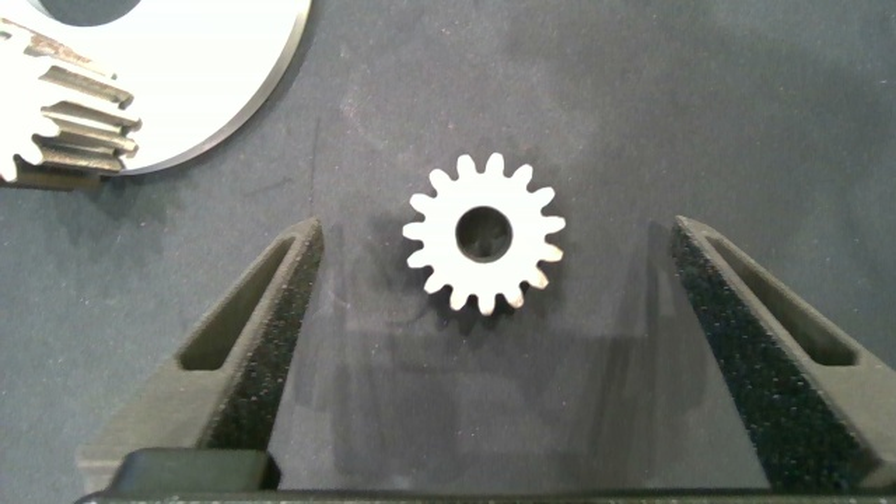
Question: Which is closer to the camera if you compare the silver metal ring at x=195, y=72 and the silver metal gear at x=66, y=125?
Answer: The silver metal gear.

